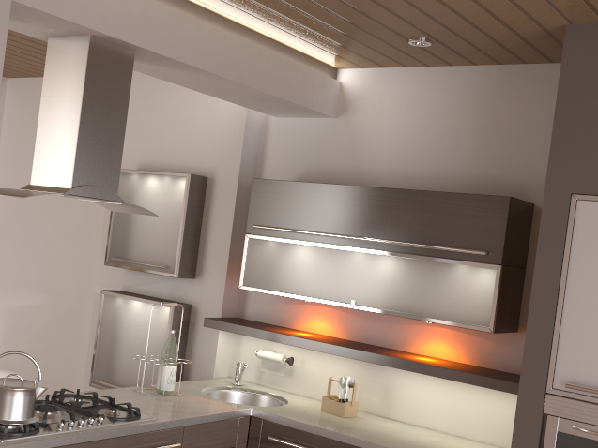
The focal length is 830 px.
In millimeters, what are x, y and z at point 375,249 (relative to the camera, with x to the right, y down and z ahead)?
(362, 125, 4029)

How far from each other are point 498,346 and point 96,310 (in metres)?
2.57

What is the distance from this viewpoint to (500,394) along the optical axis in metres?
3.94

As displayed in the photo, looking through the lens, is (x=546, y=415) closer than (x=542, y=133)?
Yes

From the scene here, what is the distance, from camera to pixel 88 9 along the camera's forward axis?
3056 mm

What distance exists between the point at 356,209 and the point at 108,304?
1770mm

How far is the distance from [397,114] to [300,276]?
98 centimetres

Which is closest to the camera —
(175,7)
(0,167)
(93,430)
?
(93,430)

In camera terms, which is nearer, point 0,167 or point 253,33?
point 253,33

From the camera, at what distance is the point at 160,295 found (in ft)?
16.3

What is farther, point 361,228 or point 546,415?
point 361,228

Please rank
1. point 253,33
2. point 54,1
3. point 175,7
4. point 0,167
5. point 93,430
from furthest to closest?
point 0,167
point 253,33
point 175,7
point 93,430
point 54,1

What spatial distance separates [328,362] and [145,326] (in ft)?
3.62

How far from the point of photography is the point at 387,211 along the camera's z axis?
13.1 ft

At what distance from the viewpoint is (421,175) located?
426 cm

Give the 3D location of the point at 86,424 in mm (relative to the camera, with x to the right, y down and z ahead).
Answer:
(-835, 790, 3210)

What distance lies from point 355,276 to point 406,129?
0.83m

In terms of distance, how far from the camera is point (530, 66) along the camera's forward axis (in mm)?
4008

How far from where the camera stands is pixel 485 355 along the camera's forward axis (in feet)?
13.1

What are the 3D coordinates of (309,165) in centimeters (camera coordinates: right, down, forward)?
(5, -32, 463)

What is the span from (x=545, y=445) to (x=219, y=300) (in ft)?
6.80

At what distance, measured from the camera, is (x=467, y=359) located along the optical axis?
404cm

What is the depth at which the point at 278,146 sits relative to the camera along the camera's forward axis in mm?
4759
